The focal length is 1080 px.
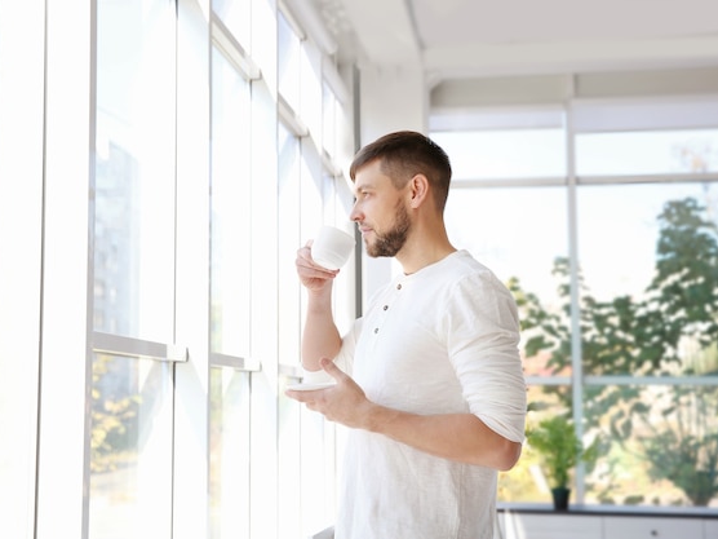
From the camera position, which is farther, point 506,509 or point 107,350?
point 506,509

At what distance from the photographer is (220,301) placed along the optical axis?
3376 millimetres

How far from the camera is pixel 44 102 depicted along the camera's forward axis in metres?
1.94

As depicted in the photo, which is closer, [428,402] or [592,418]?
[428,402]

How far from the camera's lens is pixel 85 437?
1880mm

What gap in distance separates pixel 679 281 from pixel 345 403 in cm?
589

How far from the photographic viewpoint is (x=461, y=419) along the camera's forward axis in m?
1.74

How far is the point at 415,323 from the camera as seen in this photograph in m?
1.88

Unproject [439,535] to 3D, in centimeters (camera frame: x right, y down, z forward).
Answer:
(14, 45, 183)

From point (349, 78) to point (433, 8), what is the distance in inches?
24.3

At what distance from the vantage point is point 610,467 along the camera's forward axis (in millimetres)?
7125

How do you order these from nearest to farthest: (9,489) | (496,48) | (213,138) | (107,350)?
(9,489)
(107,350)
(213,138)
(496,48)

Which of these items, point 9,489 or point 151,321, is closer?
point 9,489

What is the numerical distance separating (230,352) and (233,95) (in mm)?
866

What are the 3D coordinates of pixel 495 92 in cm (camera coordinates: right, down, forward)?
(94, -122, 747)

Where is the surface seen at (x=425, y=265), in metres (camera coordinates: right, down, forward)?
(0.12, -0.01, 2.02)

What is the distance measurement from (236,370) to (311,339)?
1.50 meters

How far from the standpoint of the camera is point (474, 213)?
24.4ft

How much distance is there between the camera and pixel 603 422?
721 centimetres

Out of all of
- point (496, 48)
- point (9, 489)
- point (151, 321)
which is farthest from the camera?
point (496, 48)

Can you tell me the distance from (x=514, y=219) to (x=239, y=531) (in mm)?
4260

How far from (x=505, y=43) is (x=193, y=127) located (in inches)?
146

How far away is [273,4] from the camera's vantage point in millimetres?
3984
